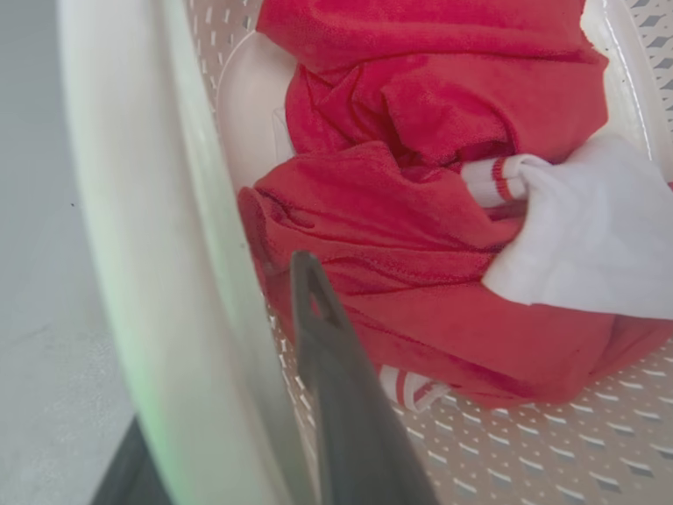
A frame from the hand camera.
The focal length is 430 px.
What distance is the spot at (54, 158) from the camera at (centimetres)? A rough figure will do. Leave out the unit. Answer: 22
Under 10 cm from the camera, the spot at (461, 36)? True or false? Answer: false
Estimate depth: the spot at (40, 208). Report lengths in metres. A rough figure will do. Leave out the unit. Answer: 0.22
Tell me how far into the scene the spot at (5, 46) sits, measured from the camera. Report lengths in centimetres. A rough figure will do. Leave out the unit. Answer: 21
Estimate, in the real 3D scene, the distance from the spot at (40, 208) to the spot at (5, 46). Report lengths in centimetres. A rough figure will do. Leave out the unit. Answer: 9
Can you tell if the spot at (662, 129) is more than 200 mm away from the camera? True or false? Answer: true
